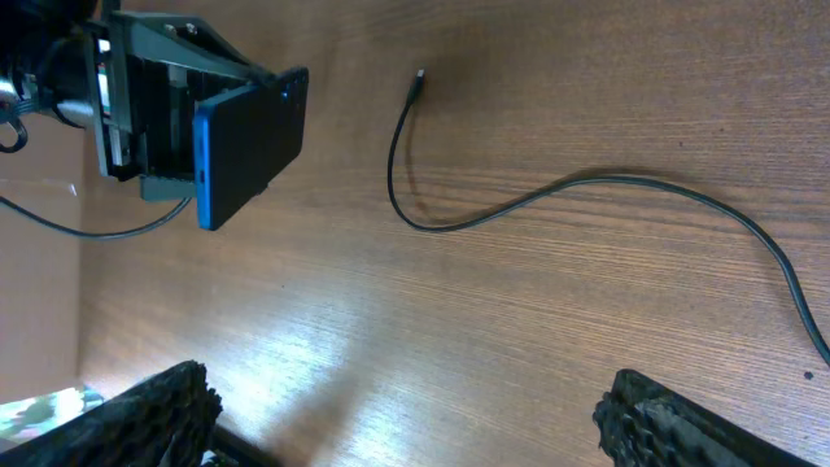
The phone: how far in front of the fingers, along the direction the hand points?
approximately 0.19 m

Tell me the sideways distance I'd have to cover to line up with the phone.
left: 0.10 m

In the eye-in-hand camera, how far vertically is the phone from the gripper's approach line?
up: 0.03 m

